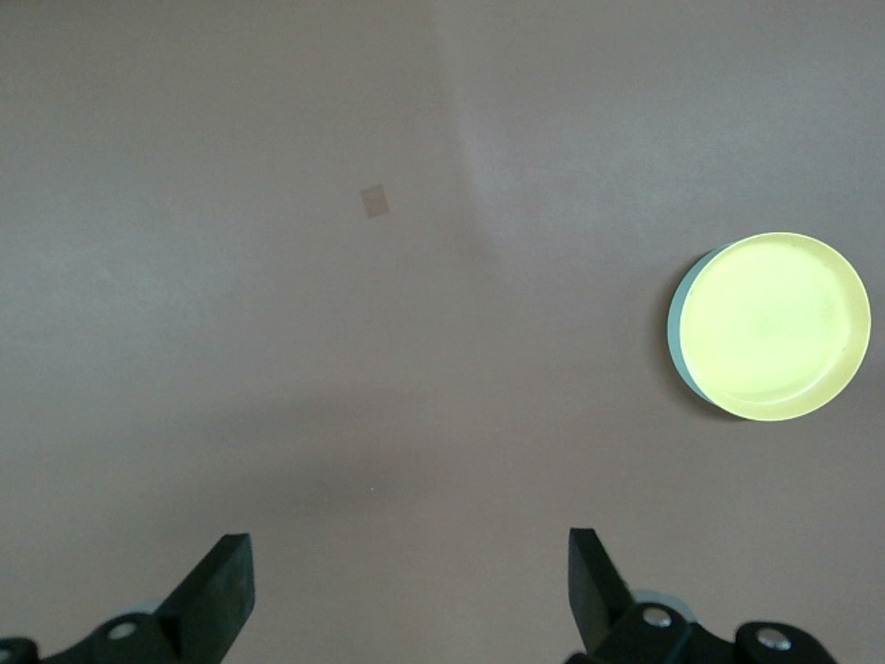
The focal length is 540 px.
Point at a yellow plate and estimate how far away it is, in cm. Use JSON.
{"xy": [769, 314], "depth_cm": 54.6}
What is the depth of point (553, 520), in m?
0.581
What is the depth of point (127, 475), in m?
0.586
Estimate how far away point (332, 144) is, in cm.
54.3
